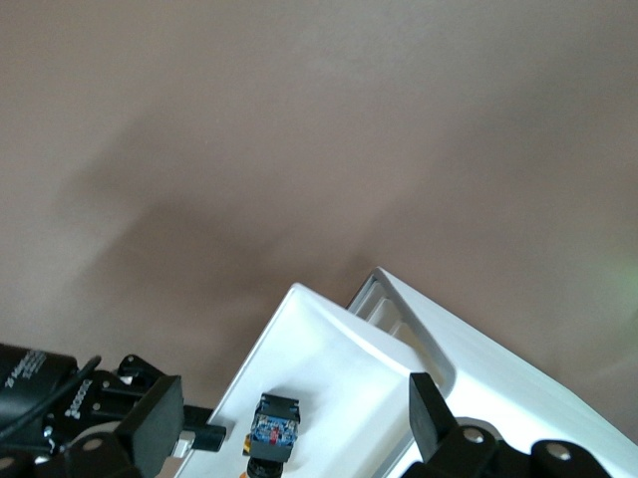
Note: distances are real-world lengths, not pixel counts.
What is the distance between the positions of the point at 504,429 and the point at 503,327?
32.0cm

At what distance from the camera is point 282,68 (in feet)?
1.514

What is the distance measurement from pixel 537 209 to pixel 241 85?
0.417 metres

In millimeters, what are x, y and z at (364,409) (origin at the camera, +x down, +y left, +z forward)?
(144, -36, 327)

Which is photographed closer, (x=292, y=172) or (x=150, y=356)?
(x=292, y=172)

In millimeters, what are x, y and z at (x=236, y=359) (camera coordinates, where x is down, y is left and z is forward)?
(167, 118, 537)

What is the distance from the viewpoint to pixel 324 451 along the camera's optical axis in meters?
0.338

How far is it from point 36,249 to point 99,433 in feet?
1.614

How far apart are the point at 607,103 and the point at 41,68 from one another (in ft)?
2.283

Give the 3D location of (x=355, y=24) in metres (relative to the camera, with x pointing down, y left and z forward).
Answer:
(-0.257, -0.040, 0.455)

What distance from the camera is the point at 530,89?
1.578ft

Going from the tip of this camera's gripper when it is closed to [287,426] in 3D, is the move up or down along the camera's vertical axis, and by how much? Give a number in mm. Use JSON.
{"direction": "down", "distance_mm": 89}

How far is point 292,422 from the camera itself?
30.8cm

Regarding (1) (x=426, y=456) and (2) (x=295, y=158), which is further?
(2) (x=295, y=158)

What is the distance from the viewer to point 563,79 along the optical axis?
0.480 meters

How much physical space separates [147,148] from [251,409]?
1.094 ft

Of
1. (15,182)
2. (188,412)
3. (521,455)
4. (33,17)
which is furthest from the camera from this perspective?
(15,182)

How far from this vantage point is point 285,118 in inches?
18.64

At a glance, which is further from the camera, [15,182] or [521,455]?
[15,182]

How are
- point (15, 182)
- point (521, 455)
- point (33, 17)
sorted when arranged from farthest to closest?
point (15, 182), point (33, 17), point (521, 455)

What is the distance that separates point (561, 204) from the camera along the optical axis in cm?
51.5

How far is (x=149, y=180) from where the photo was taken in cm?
48.1

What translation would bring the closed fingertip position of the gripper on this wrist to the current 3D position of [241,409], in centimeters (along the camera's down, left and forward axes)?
(8.6, 5.8, 16.7)

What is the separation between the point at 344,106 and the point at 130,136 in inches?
10.44

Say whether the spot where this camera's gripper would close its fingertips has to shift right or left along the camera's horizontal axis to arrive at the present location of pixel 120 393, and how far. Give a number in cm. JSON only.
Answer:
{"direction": "left", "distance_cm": 15.9}

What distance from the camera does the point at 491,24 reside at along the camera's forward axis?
46.3 centimetres

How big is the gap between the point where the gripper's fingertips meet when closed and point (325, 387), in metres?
0.173
